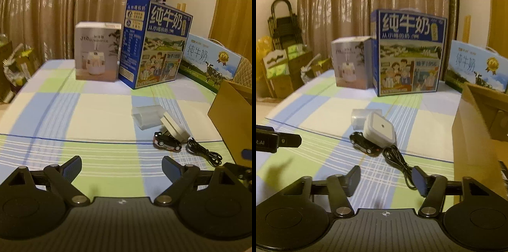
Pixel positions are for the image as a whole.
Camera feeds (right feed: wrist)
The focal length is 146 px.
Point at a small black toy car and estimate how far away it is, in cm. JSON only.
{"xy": [365, 144], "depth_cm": 27.6}
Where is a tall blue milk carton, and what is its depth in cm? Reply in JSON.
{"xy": [409, 52], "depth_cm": 37.4}
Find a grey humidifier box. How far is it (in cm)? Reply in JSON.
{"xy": [349, 62], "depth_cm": 43.4}
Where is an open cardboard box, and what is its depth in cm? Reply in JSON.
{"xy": [483, 135], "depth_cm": 14.0}
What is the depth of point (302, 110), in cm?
40.0
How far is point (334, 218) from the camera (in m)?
0.05
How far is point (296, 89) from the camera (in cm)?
101.0
